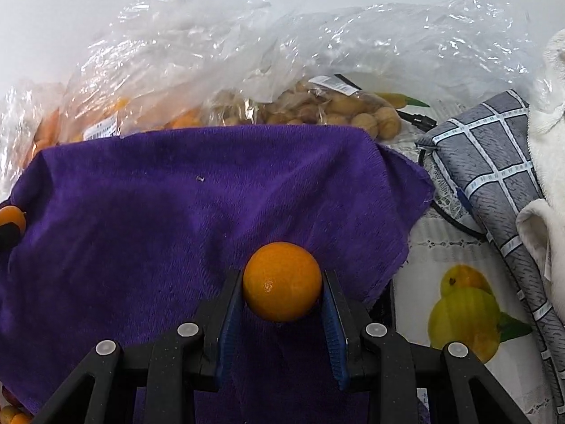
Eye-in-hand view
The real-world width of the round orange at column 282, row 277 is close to 1.2 in.
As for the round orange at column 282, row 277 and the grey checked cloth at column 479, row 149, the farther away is the grey checked cloth.
